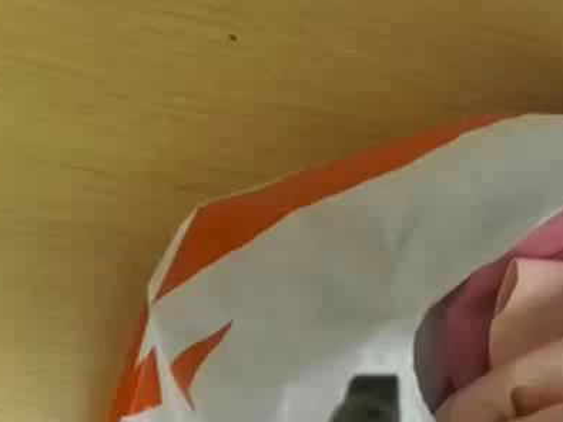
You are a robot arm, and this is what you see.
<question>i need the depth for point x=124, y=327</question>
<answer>38.1 cm</answer>
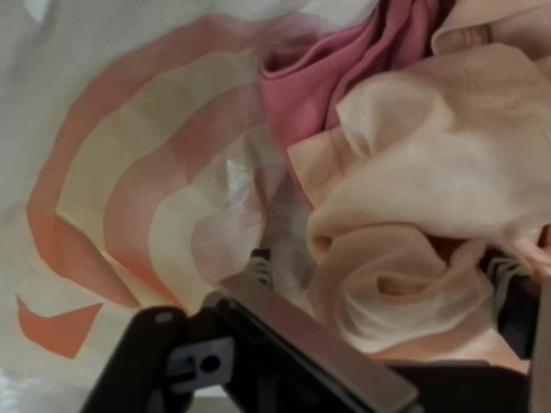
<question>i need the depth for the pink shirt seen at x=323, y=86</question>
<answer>16.2 cm</answer>
